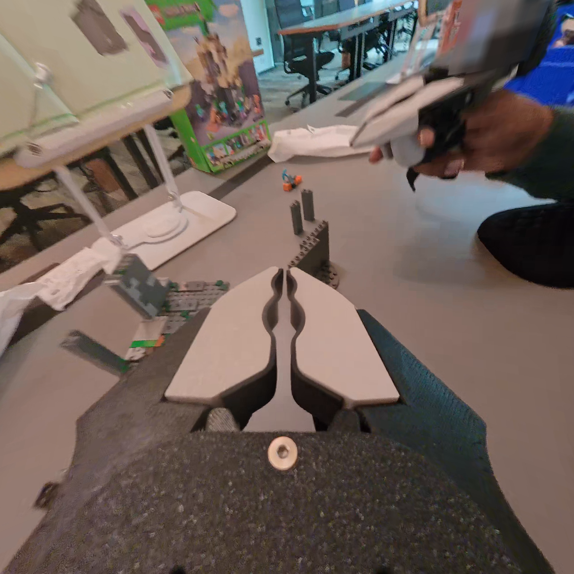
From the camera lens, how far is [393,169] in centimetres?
46.2

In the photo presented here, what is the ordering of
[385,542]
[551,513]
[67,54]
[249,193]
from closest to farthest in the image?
[385,542] → [551,513] → [67,54] → [249,193]

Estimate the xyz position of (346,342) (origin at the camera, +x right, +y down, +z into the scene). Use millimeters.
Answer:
(20, 19, 80)

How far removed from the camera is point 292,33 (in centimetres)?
254.1

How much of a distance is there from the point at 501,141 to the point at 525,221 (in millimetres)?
115

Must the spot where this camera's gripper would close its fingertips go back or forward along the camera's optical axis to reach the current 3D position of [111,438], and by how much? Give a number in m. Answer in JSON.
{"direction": "back", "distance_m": 0.090}

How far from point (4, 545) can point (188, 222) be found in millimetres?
401

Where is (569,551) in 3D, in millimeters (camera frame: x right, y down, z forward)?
(168, 157, 143)

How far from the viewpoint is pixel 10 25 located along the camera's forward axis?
0.236 metres

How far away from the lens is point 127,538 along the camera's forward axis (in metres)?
0.038

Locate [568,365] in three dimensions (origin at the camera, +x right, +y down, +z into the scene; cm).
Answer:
(24.1, 6.7, 20.6)

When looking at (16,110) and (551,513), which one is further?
(16,110)

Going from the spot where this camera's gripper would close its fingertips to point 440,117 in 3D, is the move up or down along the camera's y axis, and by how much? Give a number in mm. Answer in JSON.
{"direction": "up", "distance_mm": 137}

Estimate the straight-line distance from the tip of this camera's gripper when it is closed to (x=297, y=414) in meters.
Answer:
0.139

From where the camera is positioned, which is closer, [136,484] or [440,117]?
[136,484]

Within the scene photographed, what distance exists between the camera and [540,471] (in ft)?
0.546

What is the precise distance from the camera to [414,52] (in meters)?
0.885

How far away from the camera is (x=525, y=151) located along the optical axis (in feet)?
0.813

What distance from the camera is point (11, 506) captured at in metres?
0.194

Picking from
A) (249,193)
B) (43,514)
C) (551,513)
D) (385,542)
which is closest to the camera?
(385,542)

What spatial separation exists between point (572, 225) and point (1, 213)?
367.7 cm

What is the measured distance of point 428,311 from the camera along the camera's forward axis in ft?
0.844

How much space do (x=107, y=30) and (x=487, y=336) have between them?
0.554m

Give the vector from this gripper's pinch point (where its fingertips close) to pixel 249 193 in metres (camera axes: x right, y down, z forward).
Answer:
(-0.073, -0.175, 0.334)

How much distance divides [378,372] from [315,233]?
21.8cm

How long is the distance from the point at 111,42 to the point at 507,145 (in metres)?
0.472
